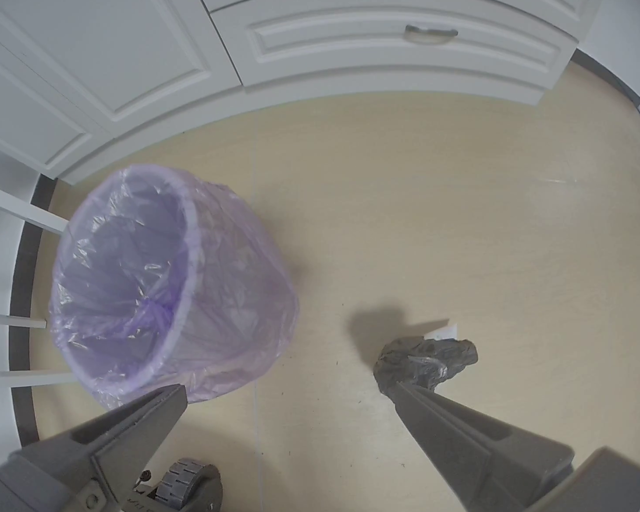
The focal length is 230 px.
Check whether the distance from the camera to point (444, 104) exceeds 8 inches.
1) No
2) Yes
2)
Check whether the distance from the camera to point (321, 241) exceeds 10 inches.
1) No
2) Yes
2)
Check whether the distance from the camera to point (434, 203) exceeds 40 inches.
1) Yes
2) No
2)
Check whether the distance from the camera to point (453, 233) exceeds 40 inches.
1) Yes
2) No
2)
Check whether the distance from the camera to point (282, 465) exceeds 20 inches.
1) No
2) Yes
1)
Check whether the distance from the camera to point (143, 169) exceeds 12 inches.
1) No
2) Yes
1)
